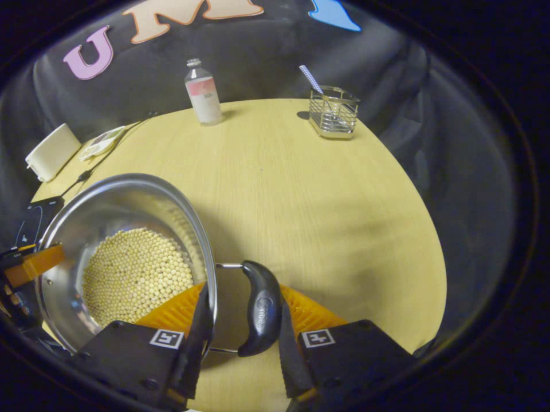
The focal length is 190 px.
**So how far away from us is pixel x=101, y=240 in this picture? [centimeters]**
16.9 cm

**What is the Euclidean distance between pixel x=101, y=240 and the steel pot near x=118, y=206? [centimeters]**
7.4 cm

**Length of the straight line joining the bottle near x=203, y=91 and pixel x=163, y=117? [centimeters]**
25.5 cm

